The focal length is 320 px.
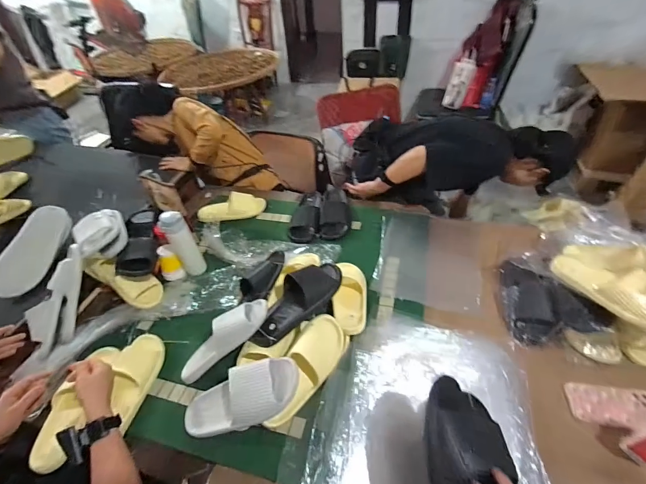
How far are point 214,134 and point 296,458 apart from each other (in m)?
1.02

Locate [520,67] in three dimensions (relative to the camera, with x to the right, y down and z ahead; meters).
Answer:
(1.129, -0.996, 1.844)

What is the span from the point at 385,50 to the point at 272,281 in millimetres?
1921

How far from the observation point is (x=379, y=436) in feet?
2.12

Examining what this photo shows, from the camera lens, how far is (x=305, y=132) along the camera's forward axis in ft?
9.04

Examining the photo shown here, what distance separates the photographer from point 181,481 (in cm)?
63.1

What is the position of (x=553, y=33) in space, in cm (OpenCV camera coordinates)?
(118.9, -107.5, 166.5)

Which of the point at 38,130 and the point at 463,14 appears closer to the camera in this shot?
the point at 38,130

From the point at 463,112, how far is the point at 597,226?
51.93 inches

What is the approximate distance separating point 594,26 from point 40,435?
2602 millimetres

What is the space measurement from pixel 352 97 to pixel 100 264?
1229 millimetres

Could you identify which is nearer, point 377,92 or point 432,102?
point 377,92

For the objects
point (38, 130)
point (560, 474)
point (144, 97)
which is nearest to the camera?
point (560, 474)

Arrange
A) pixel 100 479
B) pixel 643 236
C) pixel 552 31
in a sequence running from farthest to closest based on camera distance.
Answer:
pixel 552 31
pixel 643 236
pixel 100 479

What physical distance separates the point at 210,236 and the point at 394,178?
2.089ft

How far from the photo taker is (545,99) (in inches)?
72.00

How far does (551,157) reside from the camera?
1025mm

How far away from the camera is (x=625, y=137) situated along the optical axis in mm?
1591

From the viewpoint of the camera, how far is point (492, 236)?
999 mm

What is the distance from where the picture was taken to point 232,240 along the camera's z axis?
1074 millimetres

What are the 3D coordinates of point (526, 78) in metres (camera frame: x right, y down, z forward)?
(1.164, -0.934, 1.843)

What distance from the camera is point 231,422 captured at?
64.2cm

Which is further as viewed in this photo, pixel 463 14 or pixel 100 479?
pixel 463 14
